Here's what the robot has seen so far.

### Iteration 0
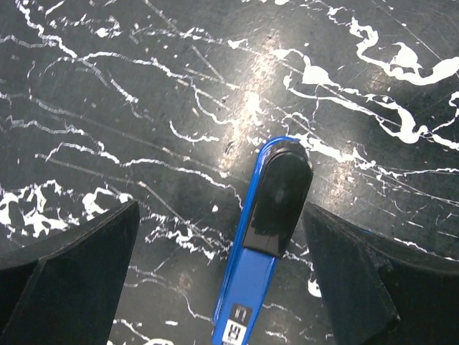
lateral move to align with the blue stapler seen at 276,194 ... Right: 3.0 centimetres.

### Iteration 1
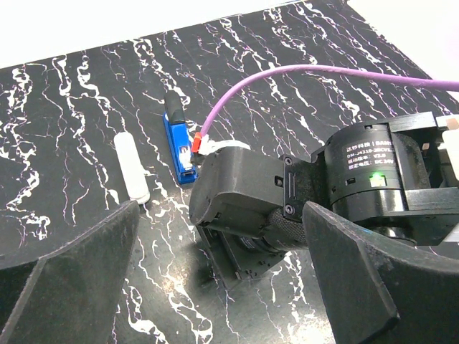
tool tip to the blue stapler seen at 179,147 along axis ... 23.2 centimetres.
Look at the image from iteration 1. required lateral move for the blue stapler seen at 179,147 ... Left.
